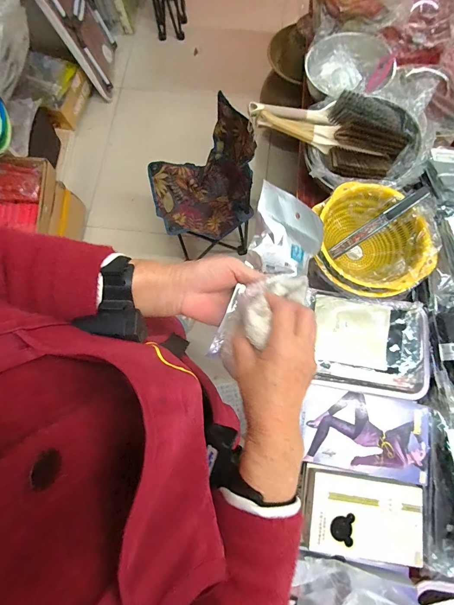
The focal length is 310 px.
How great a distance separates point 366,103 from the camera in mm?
803

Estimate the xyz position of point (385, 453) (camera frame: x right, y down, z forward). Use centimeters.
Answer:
(31.9, 30.5, 62.2)

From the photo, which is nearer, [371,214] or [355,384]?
[355,384]

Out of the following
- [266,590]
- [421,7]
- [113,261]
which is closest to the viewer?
[266,590]

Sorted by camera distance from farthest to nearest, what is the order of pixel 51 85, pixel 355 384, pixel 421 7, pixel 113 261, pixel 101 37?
pixel 101 37, pixel 51 85, pixel 421 7, pixel 355 384, pixel 113 261

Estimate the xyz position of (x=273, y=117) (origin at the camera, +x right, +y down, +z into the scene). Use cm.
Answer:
(11.8, -47.4, 79.2)

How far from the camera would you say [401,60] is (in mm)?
984

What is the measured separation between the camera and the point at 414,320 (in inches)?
28.29

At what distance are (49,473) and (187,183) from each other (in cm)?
112.6

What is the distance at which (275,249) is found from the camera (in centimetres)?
36.1

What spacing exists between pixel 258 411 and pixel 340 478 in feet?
1.55

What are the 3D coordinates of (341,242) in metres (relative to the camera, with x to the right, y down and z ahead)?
(0.283, -0.148, 0.765)

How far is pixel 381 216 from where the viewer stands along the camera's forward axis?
0.75 meters

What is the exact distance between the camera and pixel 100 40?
1.53m

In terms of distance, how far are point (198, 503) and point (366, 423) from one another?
1.700ft

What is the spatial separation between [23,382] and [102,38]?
198.1 centimetres

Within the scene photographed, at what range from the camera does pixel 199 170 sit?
1149 millimetres

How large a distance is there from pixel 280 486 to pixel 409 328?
1.936 feet

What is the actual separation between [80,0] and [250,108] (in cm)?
123.9

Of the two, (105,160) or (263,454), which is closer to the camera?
(263,454)

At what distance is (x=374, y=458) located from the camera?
24.35 inches

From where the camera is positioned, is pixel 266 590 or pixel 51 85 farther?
pixel 51 85

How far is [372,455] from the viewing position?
61.9cm
